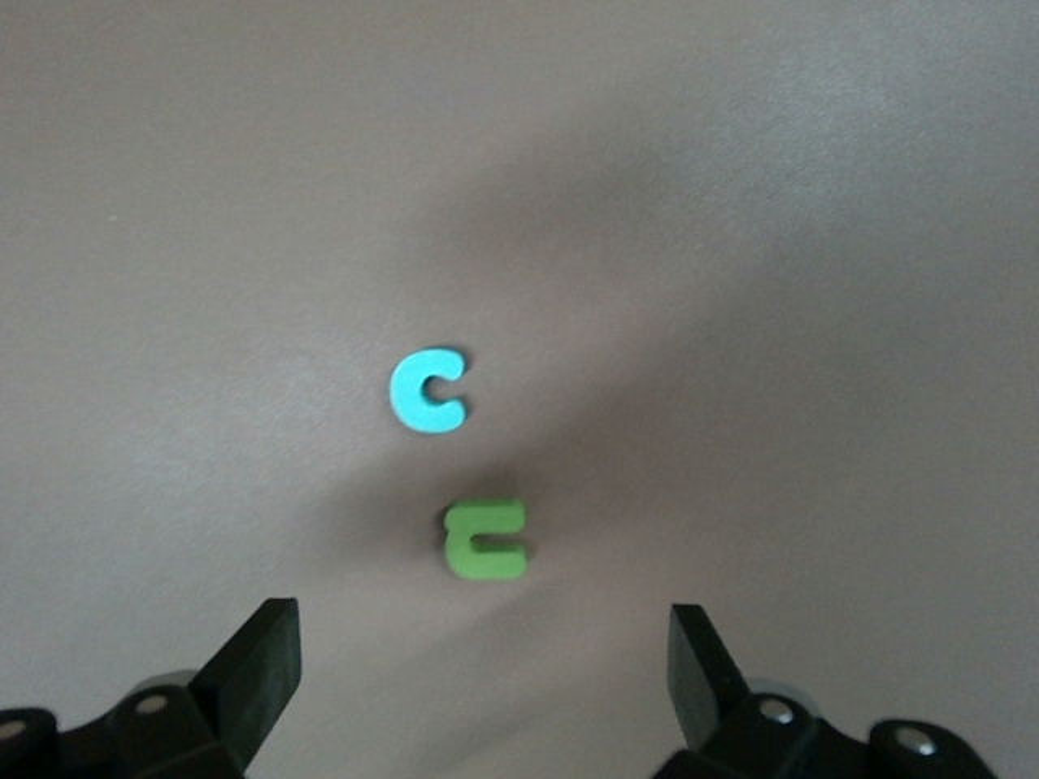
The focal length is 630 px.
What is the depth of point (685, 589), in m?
0.203
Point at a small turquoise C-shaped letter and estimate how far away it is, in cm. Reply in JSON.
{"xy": [424, 414], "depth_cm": 18.6}
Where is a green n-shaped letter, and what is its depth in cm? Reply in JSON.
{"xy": [474, 559], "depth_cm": 19.2}
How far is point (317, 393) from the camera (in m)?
0.192
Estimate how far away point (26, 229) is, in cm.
18.3
